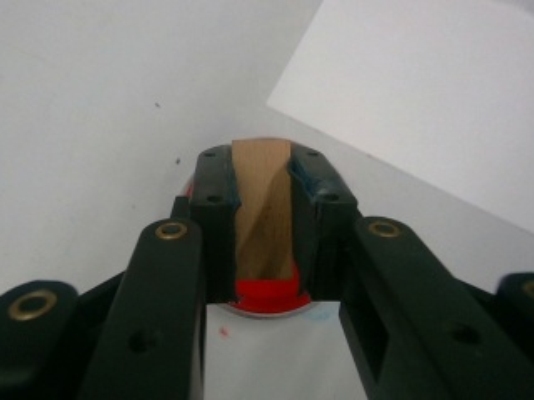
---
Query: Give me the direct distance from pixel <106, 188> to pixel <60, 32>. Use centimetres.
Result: 9.5 cm
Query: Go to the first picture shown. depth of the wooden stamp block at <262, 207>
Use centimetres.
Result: 10.2 cm
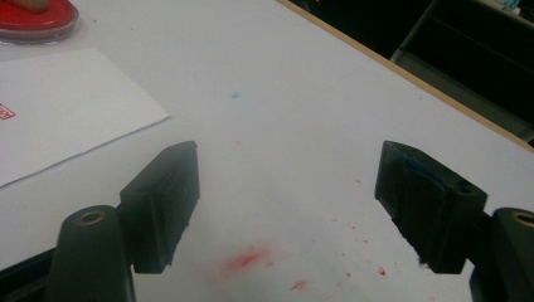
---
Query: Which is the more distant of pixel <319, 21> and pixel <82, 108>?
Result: pixel <319, 21>
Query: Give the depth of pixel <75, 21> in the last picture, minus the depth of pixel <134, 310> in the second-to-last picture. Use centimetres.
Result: 18.0 cm
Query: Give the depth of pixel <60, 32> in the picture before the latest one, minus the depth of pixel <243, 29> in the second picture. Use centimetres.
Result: -16.0 cm
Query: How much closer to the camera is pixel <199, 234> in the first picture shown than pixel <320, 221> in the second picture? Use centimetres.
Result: 10.6 cm
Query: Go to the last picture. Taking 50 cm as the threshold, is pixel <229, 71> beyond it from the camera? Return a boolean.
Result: false
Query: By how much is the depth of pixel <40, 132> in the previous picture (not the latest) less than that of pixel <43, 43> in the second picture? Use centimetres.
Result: 3.9 cm
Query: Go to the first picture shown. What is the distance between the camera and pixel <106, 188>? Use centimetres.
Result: 17.4 cm
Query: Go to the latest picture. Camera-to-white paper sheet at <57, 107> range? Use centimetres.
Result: 18.0 cm
